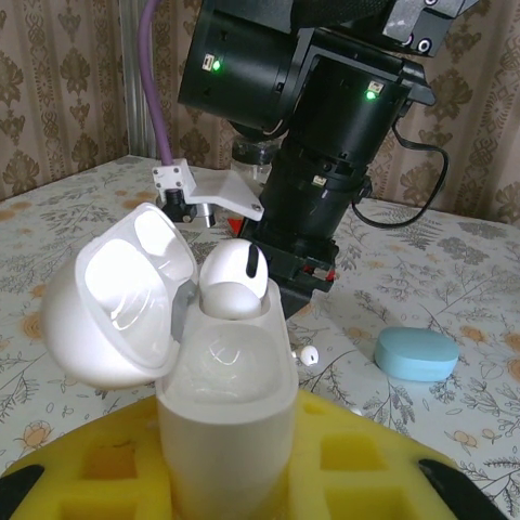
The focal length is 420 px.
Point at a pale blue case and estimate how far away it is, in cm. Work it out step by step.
Pixel: (412, 354)
Opposite edges: (414, 380), (419, 330)
Span in the image = √((419 − 414)² + (380 − 330)²) = 50 px
True span ≈ 4.0 cm
Distance from the camera = focal length × true span ÷ span in the image = 420 × 4.0 ÷ 50 = 33.6 cm
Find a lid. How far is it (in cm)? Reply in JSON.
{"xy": [135, 273], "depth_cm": 7.8}
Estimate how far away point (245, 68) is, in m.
0.22
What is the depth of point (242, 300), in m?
0.08
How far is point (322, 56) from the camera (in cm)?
22.1
